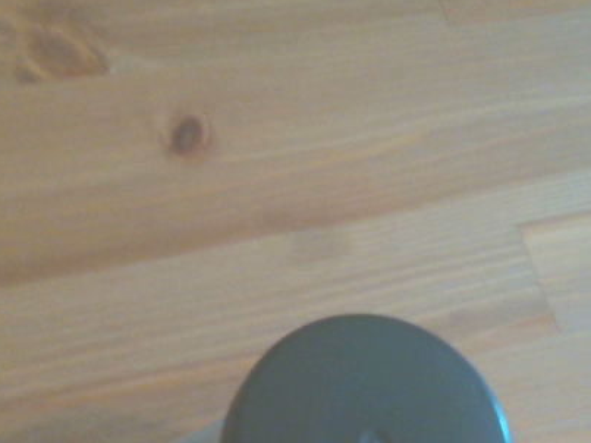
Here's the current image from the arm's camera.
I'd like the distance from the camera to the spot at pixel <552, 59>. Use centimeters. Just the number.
39.5
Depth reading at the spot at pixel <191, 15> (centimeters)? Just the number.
37.3
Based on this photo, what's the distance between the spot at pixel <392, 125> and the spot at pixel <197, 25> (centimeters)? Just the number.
9.2
